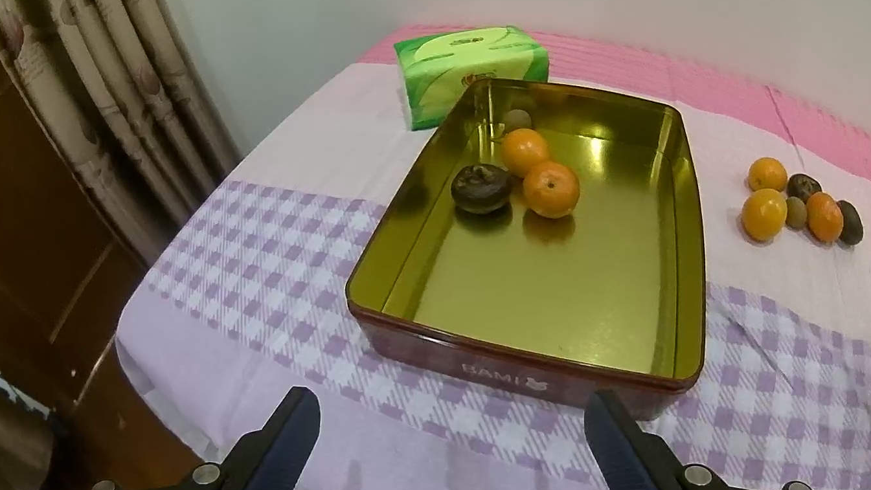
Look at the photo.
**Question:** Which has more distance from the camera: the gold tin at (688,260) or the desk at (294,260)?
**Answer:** desk

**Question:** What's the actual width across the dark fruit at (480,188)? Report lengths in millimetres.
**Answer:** 41

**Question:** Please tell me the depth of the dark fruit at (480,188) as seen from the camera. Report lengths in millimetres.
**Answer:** 264

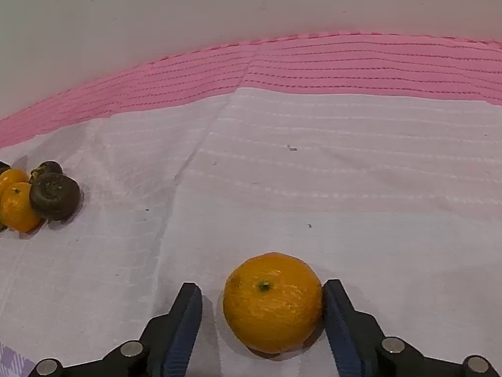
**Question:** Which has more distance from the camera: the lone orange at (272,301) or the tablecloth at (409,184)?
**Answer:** tablecloth

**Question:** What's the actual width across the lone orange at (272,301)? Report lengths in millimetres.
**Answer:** 37

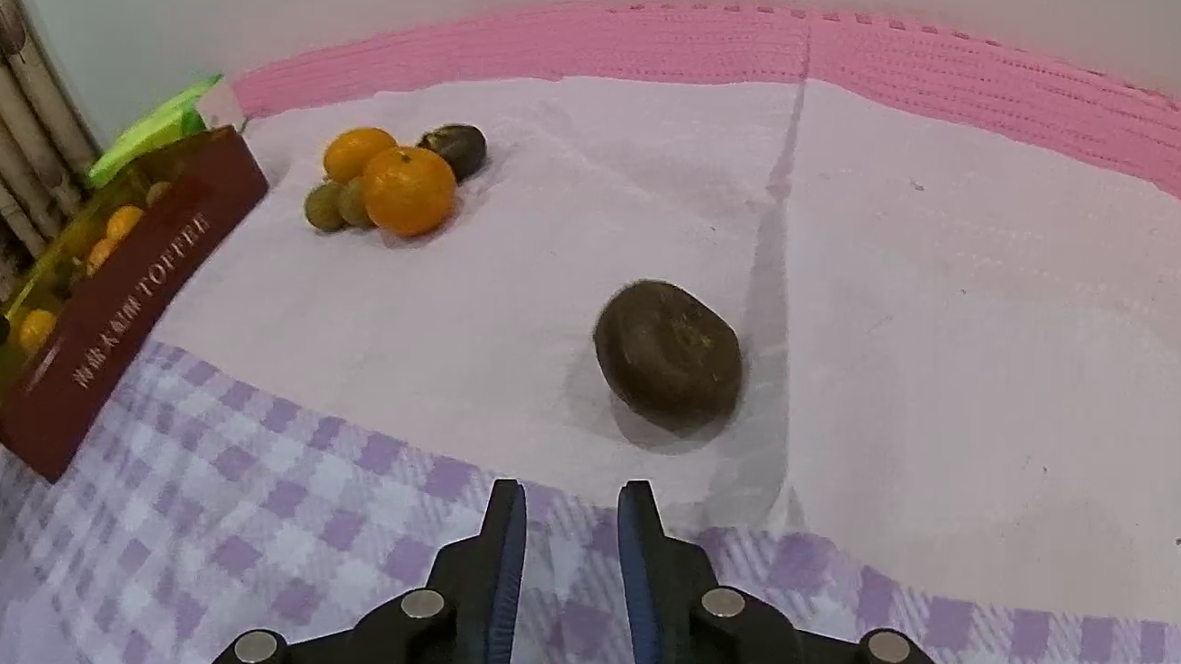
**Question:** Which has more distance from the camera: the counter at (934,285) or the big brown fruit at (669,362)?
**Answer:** counter

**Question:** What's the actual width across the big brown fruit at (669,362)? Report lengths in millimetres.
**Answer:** 44

